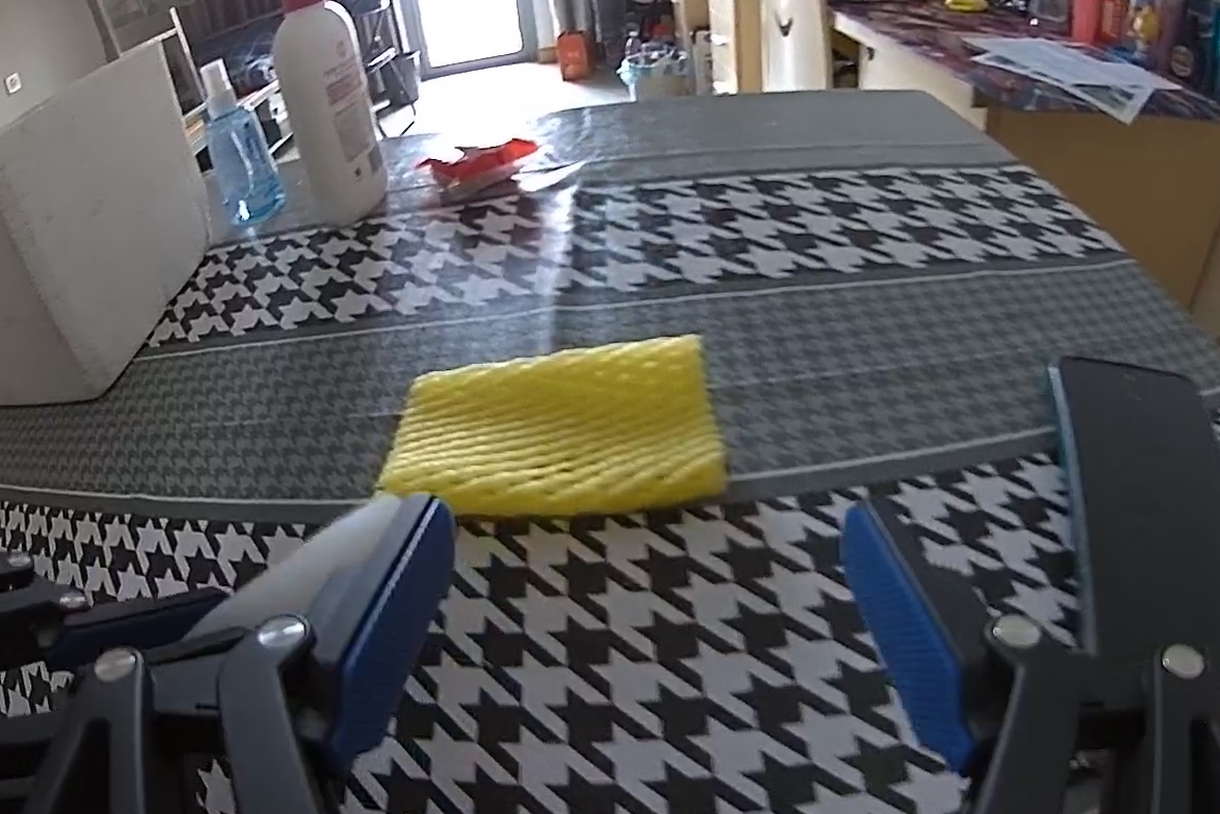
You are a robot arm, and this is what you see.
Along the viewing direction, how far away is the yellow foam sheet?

approx. 19.5 cm

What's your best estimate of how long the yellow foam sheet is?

approx. 10.8 cm

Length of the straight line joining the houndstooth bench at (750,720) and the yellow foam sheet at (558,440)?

approx. 10.2 cm

